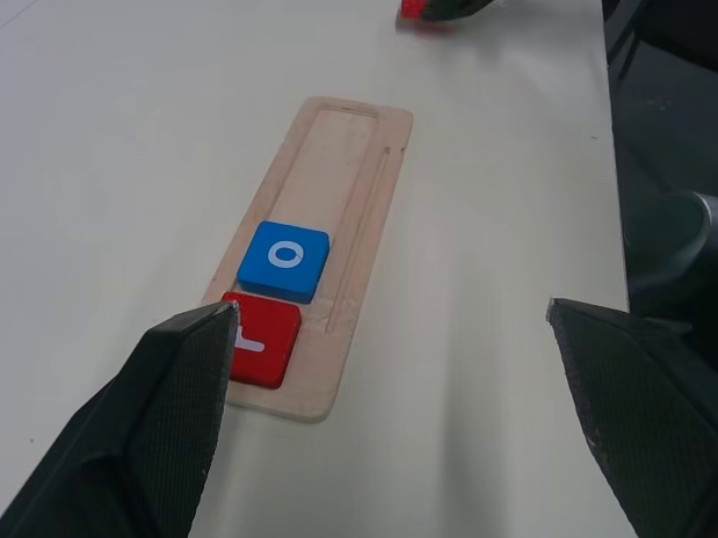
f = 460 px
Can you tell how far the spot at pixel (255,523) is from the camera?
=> Somewhere near 13.8 centimetres.
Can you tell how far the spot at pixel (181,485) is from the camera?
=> Somewhere near 7.0 centimetres.
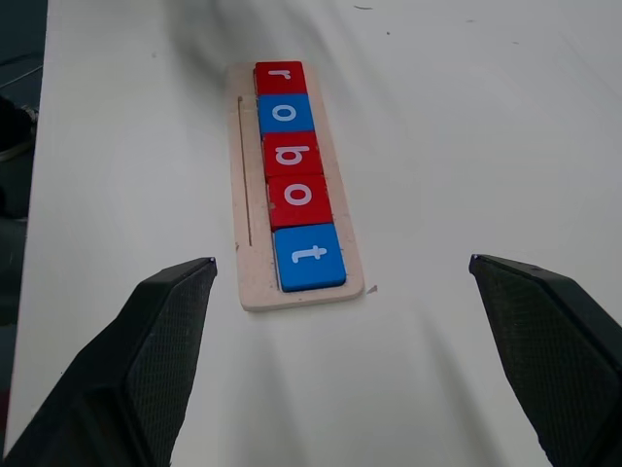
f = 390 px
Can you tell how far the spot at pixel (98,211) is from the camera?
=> Somewhere near 20.6 centimetres.
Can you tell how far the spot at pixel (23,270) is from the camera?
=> Somewhere near 19.0 centimetres.
